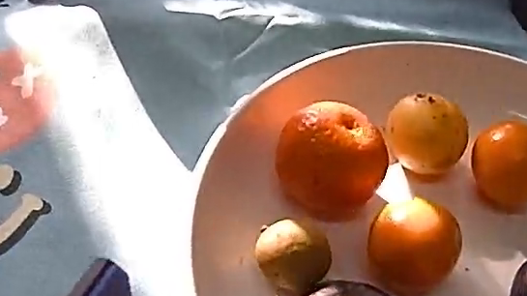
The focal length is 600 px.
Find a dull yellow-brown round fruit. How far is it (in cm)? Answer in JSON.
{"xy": [424, 128], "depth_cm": 25.8}
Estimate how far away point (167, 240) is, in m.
0.231
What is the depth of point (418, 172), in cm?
27.6
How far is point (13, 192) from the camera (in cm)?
23.0
